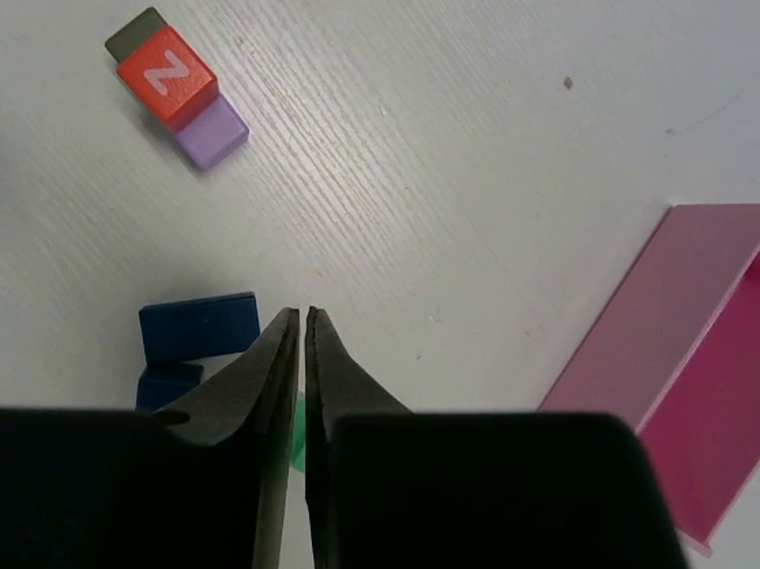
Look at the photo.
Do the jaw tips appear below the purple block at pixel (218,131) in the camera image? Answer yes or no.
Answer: Yes.
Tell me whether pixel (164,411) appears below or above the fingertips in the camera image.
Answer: Pixel (164,411) appears below the fingertips in the camera image.
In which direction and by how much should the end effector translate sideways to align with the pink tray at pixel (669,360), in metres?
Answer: It comes to 0.176 metres right.
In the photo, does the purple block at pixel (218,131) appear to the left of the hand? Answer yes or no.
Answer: Yes.
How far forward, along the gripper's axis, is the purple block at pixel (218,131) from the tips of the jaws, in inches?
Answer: I'd say 4.9 inches.
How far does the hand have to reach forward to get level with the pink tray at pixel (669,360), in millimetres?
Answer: Approx. 47 millimetres.
